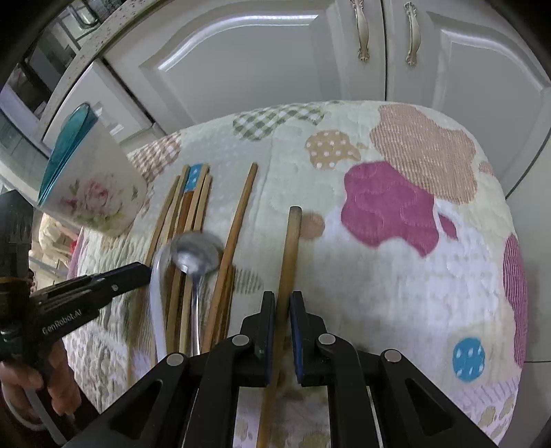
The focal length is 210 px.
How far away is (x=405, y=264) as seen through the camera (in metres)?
0.12

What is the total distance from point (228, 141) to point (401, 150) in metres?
0.17

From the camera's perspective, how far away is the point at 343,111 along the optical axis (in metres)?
0.18

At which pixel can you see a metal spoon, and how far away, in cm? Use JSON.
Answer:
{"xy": [196, 255], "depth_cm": 14.8}

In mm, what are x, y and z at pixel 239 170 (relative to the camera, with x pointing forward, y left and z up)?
(183, 34, 67)

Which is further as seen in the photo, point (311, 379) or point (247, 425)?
point (247, 425)

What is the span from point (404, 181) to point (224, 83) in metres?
0.31

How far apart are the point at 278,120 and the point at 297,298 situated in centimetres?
18.0

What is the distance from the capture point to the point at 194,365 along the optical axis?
0.217ft

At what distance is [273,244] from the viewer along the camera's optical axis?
14.6 centimetres

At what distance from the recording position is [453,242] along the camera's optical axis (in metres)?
0.11

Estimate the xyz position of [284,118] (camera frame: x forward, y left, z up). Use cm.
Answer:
(19.4, -0.7, 13.2)

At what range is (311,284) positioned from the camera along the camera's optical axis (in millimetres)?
129

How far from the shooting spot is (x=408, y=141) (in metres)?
0.15

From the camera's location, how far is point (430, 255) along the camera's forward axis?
0.11 m

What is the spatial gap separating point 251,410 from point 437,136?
0.898 ft

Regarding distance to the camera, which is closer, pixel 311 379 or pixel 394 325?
pixel 311 379

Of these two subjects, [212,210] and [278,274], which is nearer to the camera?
[278,274]
